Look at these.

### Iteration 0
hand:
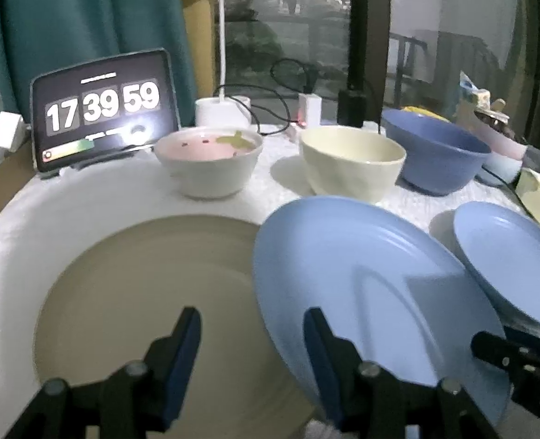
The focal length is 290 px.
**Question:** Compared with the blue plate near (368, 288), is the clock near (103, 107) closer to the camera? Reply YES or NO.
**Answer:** NO

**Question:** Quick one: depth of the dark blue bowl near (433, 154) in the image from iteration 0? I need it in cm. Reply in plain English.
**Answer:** Roughly 28.2 centimetres.

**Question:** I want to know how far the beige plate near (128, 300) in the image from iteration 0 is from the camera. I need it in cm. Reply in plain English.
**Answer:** About 17.6 centimetres.


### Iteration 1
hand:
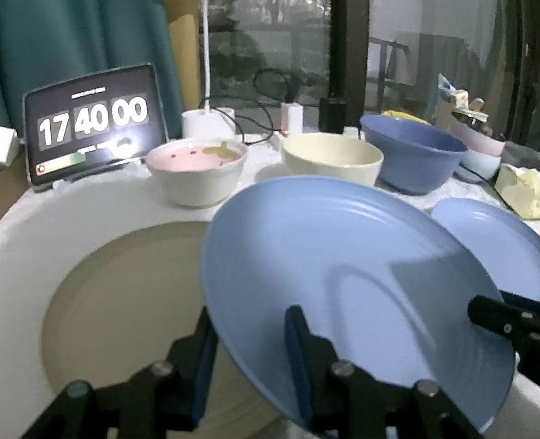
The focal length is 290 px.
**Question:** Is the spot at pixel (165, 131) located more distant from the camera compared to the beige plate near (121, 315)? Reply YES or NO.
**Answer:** YES

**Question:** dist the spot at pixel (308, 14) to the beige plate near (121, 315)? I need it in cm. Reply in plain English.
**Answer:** The distance is about 70.1 centimetres.


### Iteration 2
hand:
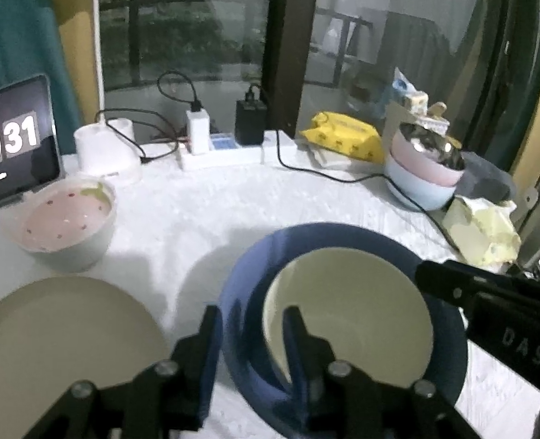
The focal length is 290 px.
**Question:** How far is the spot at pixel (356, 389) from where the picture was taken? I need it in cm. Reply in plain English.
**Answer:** Depth: 6.5 centimetres.

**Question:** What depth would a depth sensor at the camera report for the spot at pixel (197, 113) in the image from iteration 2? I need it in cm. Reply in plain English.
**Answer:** The camera is 37.6 centimetres from the spot at pixel (197, 113) in the image from iteration 2.

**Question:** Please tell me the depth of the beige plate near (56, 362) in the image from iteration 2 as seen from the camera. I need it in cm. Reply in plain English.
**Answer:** I'd say 15.8 centimetres.

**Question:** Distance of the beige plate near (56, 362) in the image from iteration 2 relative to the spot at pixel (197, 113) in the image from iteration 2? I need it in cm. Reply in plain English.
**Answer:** It comes to 34.8 centimetres.

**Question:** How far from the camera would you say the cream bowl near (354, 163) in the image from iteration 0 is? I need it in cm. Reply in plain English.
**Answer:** That's 24.6 centimetres.

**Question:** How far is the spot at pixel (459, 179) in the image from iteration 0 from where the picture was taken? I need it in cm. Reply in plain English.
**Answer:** Depth: 29.5 centimetres.

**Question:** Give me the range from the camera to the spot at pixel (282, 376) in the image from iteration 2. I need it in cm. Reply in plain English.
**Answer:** Its depth is about 13.8 centimetres.

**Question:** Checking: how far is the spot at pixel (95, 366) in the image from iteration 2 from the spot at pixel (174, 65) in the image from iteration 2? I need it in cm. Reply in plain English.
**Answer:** Estimated: 53.7 centimetres.

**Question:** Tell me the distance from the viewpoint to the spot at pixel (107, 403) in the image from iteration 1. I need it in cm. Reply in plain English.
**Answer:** Looks like 5.9 centimetres.

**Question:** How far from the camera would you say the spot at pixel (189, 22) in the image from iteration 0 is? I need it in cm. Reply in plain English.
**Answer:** Approximately 37.8 centimetres.

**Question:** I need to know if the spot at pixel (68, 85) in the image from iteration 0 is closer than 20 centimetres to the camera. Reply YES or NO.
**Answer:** NO

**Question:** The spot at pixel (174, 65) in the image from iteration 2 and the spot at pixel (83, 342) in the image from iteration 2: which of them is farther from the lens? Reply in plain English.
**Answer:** The spot at pixel (174, 65) in the image from iteration 2 is further.

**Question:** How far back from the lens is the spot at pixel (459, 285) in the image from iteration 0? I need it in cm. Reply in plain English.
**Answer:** Around 18.6 centimetres.

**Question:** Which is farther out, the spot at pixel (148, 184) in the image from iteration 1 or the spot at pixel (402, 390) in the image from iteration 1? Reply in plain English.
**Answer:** The spot at pixel (148, 184) in the image from iteration 1 is deeper.

